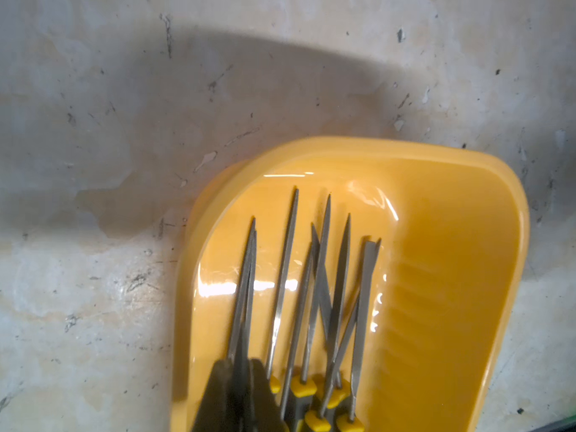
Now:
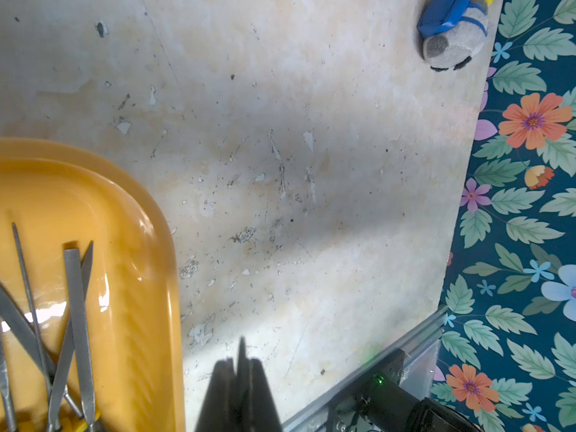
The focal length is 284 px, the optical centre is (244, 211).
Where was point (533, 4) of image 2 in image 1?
out of view
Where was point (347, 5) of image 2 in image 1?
out of view
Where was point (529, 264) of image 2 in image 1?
out of view
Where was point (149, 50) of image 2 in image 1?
[432, 51]
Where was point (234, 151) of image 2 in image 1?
[483, 150]
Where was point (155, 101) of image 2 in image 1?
[427, 100]
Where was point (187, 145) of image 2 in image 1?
[444, 143]
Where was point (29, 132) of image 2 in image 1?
[336, 129]
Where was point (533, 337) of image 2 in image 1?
out of view
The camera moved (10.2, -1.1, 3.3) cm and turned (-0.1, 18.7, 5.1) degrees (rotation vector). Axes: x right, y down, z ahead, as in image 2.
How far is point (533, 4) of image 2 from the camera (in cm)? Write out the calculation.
Same point in image 1: out of view, so can't triangulate
Depth by eye ≈ 48.4 cm
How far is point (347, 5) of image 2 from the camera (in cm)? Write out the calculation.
Same point in image 1: out of view, so can't triangulate
Depth by eye ≈ 26.0 cm
